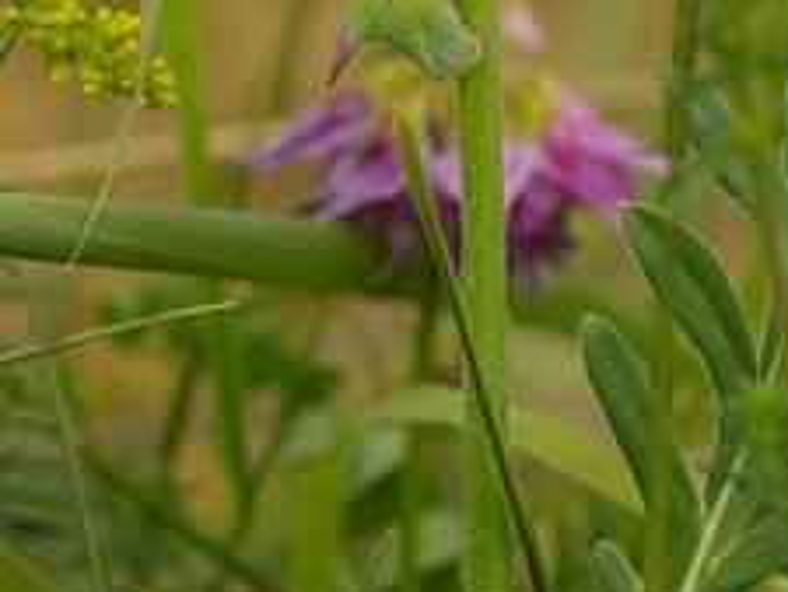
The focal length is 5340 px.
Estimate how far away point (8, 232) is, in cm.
25.9
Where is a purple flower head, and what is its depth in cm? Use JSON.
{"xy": [530, 173], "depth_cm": 32.4}
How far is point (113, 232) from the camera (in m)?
0.270
